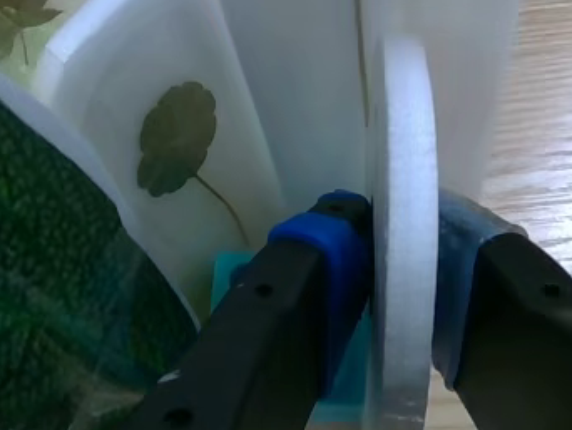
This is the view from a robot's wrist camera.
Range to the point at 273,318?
4.0 in

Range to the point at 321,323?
5.0 in

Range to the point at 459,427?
5.7 in

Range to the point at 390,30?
4.1 in

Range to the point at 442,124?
4.9 in

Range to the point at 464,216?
5.1 in

